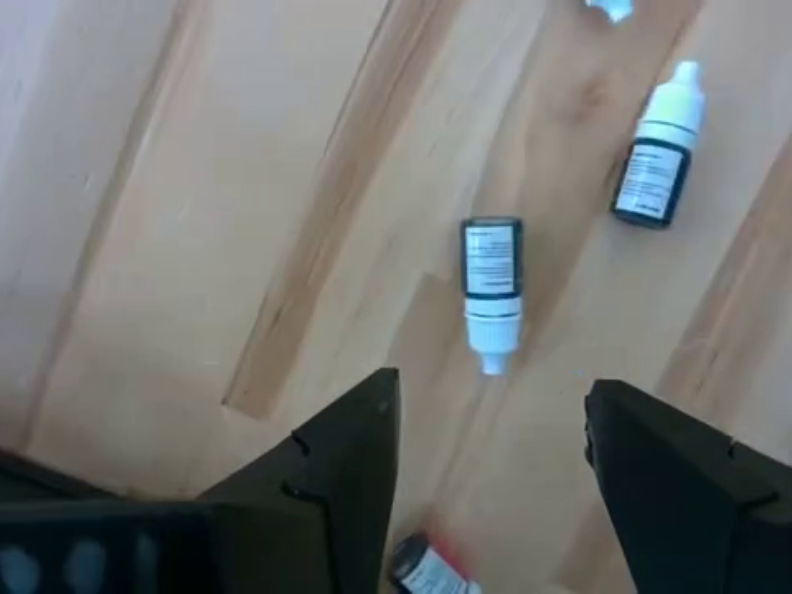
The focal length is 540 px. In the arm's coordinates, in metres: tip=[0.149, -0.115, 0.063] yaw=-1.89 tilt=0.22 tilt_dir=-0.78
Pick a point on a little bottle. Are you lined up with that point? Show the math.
Little bottle: pixel (490, 294)
Spot straight below the gripper: (463, 333)
Error right in the picture ≈ 0.007 m
Error up in the picture ≈ 0.013 m
Picture right, in the arm's axes = (cos(yaw), sin(yaw)) = (cos(-1.89), sin(-1.89)) = (-0.314, -0.949)
Picture up, in the arm's axes = (-sin(yaw), cos(yaw)) = (0.949, -0.314)
Move = error right * picture right + error up * picture up = 0.007 * (-0.314, -0.949) + 0.013 * (0.949, -0.314) = (0.010, -0.011) m
Target = tip + move = (0.149, -0.115) + (0.010, -0.011) = (0.159, -0.126) m
Length of the move = sqrt(0.010^2 + (-0.011)^2) = 0.015 m
Lined up (within 0.02 m)? 0.015 < 0.02, so yes
